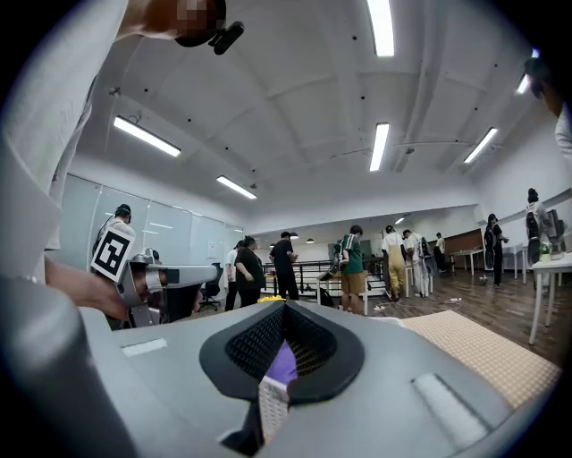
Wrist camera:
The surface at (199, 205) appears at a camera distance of 3.21 m.
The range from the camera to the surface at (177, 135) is 1.93 m.
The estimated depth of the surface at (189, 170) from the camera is 2.99 m.
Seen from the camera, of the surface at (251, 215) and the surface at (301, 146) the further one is the surface at (251, 215).
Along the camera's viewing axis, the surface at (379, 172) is 3.19 m out.
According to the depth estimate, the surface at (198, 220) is 3.10 m from the camera.
